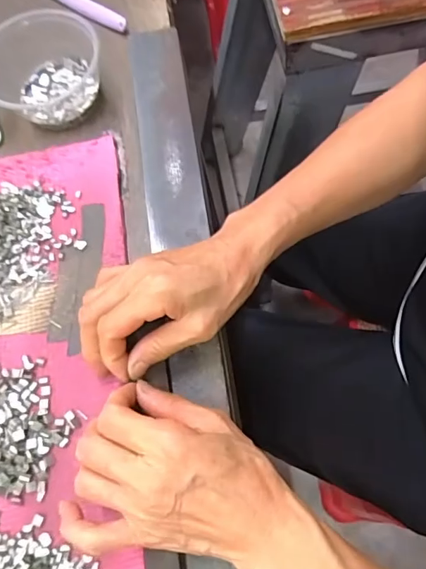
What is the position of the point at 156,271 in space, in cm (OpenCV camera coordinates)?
(-3.5, -0.9, 28.5)

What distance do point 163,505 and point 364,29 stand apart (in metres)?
0.512

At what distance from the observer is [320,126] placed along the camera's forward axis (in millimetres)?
630

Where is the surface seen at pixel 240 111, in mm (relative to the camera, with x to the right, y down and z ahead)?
(65, -395, 1007)

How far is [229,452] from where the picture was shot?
262mm

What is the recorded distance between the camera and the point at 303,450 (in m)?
0.459

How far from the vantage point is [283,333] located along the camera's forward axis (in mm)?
486

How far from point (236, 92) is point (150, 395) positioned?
816mm

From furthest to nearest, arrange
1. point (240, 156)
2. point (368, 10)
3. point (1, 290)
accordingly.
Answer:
point (240, 156), point (368, 10), point (1, 290)

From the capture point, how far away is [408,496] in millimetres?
430

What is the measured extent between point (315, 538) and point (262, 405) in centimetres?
21.8

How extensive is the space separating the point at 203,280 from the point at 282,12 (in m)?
0.370

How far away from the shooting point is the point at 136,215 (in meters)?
0.389

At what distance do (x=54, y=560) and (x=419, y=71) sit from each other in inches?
17.24

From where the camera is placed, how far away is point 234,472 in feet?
0.845

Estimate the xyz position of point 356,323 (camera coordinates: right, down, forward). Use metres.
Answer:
(0.194, 0.053, 0.588)

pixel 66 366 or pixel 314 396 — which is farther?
pixel 314 396

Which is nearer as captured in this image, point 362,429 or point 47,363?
point 47,363

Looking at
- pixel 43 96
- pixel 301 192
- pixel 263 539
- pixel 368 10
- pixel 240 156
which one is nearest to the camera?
pixel 263 539

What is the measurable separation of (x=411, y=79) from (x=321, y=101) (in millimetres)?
259

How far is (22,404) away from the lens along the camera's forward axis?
0.332 meters

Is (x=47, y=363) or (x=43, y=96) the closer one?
(x=47, y=363)

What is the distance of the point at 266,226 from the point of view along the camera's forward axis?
0.312 metres
